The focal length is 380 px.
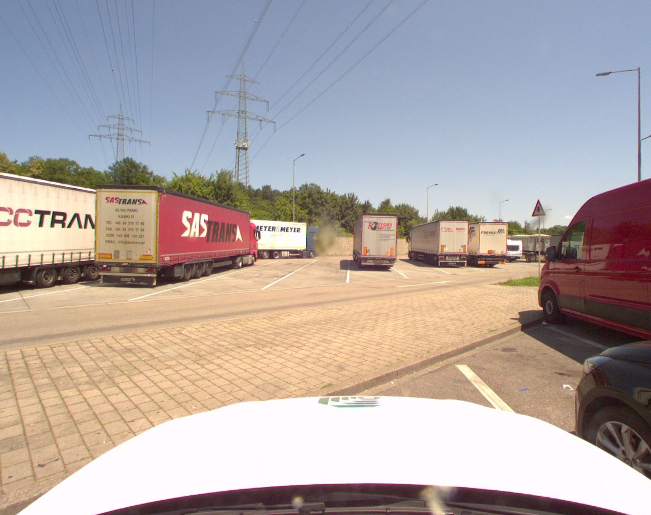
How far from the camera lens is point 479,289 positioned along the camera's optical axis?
13223mm

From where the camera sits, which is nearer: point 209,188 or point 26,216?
point 26,216

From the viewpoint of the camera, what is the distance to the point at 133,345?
5.84m

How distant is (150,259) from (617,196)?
15.1 metres

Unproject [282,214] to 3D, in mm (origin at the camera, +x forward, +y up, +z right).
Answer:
(51808, 5830, -5607)

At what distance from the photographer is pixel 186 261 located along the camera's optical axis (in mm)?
18088

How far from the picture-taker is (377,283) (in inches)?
703

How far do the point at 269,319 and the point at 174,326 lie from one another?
1.90 metres

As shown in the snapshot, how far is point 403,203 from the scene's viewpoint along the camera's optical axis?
2856 inches

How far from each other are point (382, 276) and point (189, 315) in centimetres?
1459

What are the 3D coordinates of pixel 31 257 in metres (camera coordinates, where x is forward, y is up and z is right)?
(14.39, 0.00, -10.63)

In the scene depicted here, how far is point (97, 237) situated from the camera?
15.6 meters

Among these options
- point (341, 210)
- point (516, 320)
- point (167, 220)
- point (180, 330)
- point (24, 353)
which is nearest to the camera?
point (24, 353)

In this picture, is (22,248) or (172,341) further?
(22,248)

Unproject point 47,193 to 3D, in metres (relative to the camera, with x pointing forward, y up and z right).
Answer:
(15.04, 2.41, -10.55)

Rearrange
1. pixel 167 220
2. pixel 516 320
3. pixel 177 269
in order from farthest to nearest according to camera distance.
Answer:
pixel 177 269 > pixel 167 220 > pixel 516 320

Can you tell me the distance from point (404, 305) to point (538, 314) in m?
3.07

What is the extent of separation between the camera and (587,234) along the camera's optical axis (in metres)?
6.49

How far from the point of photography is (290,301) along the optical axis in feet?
38.2

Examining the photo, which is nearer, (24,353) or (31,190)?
(24,353)

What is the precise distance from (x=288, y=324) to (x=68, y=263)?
1333cm

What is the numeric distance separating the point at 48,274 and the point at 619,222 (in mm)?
18093

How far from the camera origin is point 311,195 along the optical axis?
58134 mm
